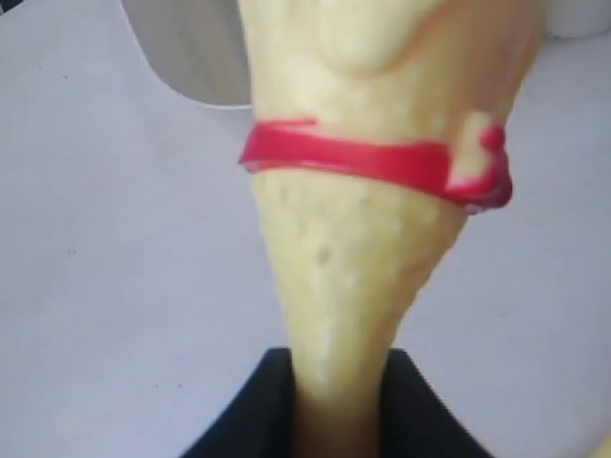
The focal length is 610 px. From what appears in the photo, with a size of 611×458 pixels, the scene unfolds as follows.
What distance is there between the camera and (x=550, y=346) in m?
0.351

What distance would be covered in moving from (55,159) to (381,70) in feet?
1.412

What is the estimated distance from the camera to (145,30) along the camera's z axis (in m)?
0.306

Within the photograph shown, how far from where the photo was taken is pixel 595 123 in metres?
0.371

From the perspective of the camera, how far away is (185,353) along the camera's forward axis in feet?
1.335

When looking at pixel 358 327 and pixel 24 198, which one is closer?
pixel 358 327

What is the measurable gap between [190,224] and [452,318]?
18.6cm

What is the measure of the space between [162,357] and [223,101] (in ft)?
0.631

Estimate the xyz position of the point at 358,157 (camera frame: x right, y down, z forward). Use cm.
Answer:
(0.7, -1.0, 8.6)

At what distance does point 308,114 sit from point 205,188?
1.145 feet

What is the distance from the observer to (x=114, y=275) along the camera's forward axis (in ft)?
1.419

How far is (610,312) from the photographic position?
1.138 feet

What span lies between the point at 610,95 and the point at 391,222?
34.2cm

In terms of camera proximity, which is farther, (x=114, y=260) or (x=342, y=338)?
(x=114, y=260)

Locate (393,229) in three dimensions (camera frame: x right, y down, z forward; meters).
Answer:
(0.013, 0.000, 0.090)

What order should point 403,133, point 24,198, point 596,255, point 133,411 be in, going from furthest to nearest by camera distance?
point 24,198 > point 133,411 > point 596,255 > point 403,133

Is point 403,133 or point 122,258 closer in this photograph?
point 403,133

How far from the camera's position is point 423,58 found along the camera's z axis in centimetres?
8.3

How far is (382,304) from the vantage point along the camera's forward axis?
9.5 centimetres

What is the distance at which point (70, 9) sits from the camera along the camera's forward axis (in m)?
0.492

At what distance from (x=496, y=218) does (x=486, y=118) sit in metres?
0.297

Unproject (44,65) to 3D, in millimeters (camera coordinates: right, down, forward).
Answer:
(-200, -126, 487)

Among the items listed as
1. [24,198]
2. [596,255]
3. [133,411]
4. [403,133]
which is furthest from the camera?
[24,198]
